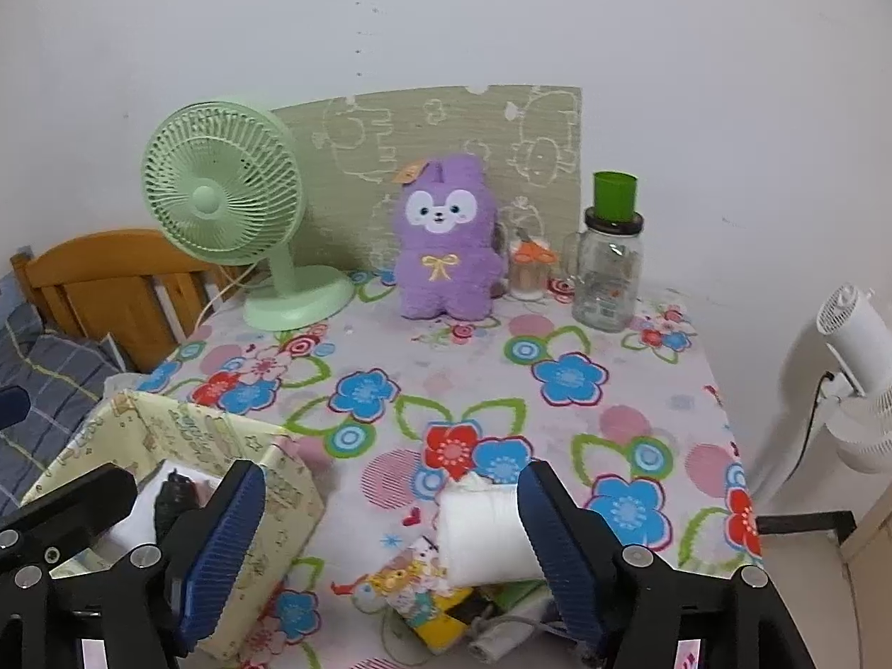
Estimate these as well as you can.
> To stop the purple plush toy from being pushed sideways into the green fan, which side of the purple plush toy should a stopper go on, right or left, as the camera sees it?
left
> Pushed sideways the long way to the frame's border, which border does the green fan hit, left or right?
right
